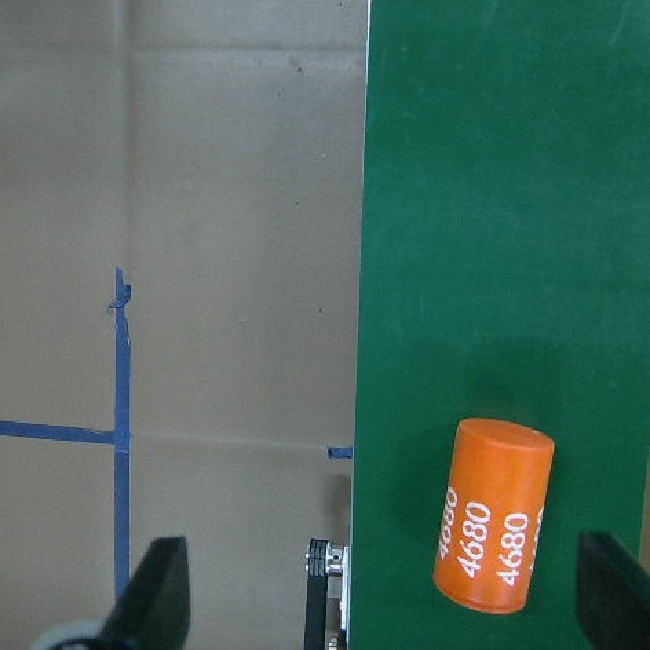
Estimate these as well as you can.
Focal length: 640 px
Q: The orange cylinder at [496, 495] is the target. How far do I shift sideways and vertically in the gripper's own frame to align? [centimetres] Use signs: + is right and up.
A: (6.3, -3.4)
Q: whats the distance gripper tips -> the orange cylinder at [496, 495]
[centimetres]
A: 14.8
